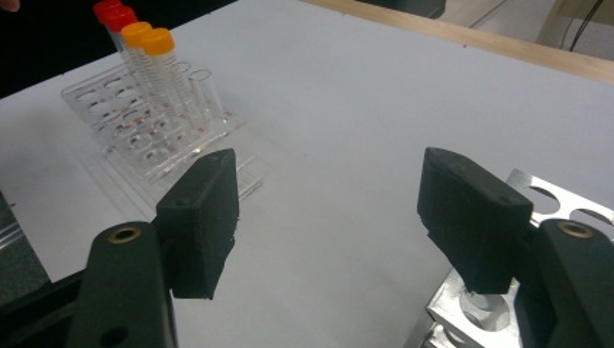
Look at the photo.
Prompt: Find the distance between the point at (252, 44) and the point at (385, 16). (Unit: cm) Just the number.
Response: 23.9

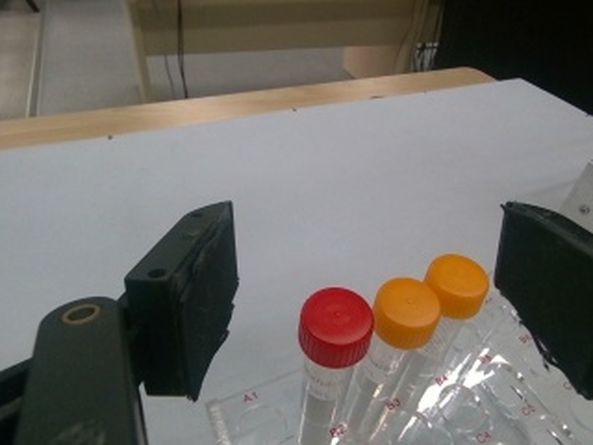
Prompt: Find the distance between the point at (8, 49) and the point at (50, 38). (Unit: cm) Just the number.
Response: 26.4

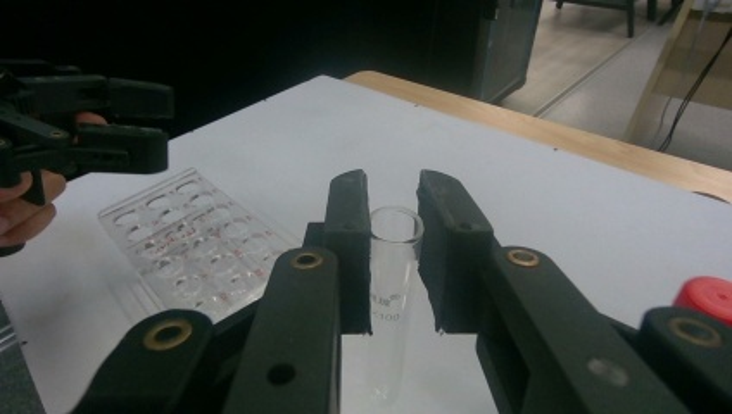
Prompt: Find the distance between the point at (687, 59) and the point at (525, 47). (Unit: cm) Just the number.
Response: 80.1

